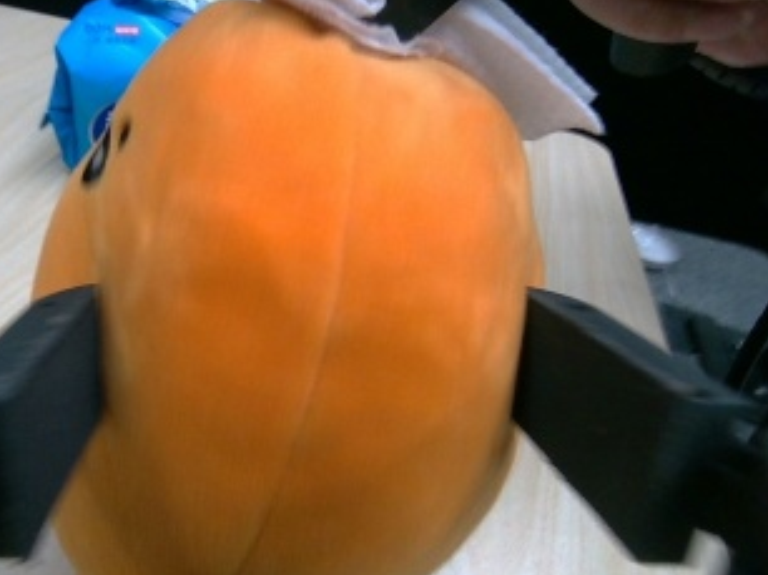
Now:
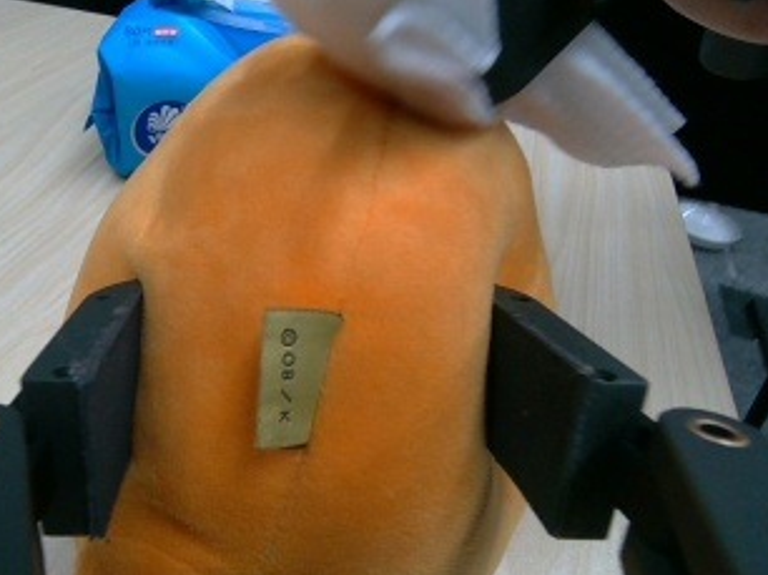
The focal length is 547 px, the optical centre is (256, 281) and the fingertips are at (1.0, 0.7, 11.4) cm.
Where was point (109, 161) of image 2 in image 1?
[66, 162]
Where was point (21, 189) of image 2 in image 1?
out of view
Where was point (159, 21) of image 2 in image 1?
[120, 19]
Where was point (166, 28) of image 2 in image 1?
[127, 27]
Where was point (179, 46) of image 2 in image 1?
[140, 45]
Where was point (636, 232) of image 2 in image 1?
[581, 225]
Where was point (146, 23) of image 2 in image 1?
[107, 21]
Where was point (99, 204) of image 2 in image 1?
[54, 205]
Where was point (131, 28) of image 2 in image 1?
[91, 26]
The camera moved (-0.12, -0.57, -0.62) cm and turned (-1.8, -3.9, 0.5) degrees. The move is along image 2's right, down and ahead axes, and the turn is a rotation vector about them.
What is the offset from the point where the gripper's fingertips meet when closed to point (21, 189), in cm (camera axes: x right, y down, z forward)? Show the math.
In image 1: out of view, so can't triangulate
Depth ≈ 28.6 cm
Right of the camera = (x − centre x) × depth ÷ focal length = (21 − 256) × 28.6 ÷ 547 = -12.3 cm
Down from the camera = (y − centre y) × depth ÷ focal length = (189 − 281) × 28.6 ÷ 547 = -4.8 cm
From the fingertips = (right, down, depth) − fingertips = (-12.3, -4.8, 28.6) − (1.0, 0.7, 11.4) = (-13.3, -5.5, 17.2) cm
Between the fingers? no
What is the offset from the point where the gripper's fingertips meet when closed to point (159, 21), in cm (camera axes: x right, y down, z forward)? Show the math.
In image 1: (120, 19)
Lens distortion: small
Corrected for the turn = (120, 19) rotated by (1.8, 3.9, -0.5) degrees = (155, 3)
Disparity in y = 3 − 21 = -18 px
Pixels from centre = 3 − 281 = -278 px
Depth = (focal length × move down − pixels from centre × move ahead) ÷ disparity = (547 × (-0.57) − (-278) × (-0.62)) ÷ (-18) = (-311.79 − 172.36) ÷ (-18) = -484.15 ÷ (-18) = 26.9 cm
Right of the camera = (x − centre x) × depth ÷ focal length = (159 − 256) × 26.9 ÷ 547 = -4.8 cm
Down from the camera = (y − centre y) × depth ÷ focal length = (21 − 281) × 26.9 ÷ 547 = -12.8 cm
From the fingertips = (right, down, depth) − fingertips = (-4.8, -12.8, 26.9) − (1.0, 0.7, 11.4) = (-5.8, -13.5, 15.5) cm
Between the fingers? no
